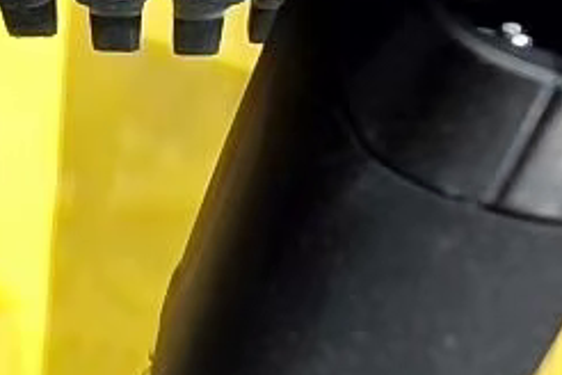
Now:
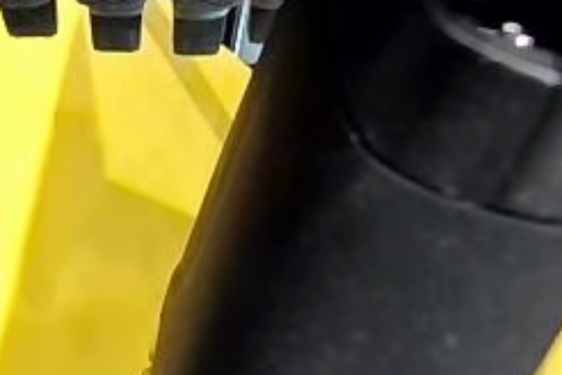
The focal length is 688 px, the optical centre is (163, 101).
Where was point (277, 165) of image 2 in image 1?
on the gripper
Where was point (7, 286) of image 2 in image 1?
[57, 152]
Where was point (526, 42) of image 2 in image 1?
on the gripper
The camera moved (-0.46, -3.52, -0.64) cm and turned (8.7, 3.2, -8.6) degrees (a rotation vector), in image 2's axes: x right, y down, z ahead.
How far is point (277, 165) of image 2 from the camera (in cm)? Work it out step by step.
Same point in image 1: it moves with the camera, so can't triangulate
Depth by eye ≈ 6.4 cm
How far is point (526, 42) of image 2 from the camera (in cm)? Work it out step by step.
Same point in image 1: it moves with the camera, so can't triangulate
Depth by eye ≈ 5.4 cm
